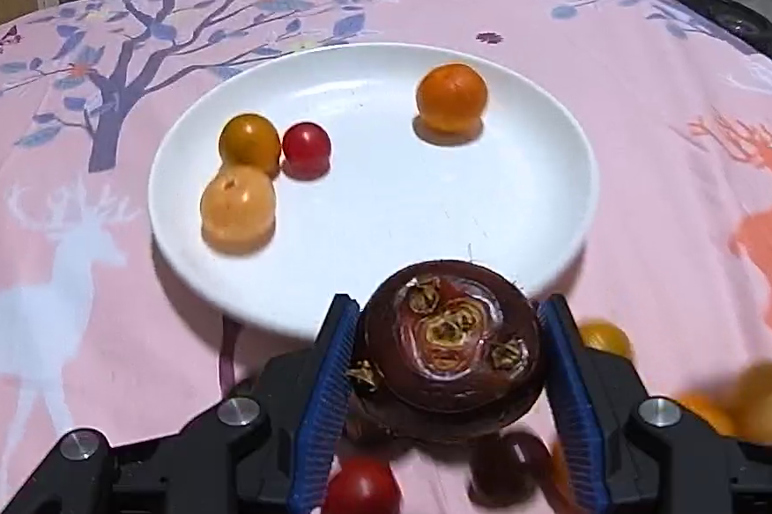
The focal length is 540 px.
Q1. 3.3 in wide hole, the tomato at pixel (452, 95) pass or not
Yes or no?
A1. Yes.

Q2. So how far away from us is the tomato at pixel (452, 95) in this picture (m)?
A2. 0.344 m.

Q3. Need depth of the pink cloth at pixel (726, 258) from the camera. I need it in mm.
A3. 291 mm.

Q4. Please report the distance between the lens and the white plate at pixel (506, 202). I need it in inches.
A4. 12.5 in.

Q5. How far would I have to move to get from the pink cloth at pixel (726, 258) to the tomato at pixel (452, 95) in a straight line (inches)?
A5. 7.8 in.

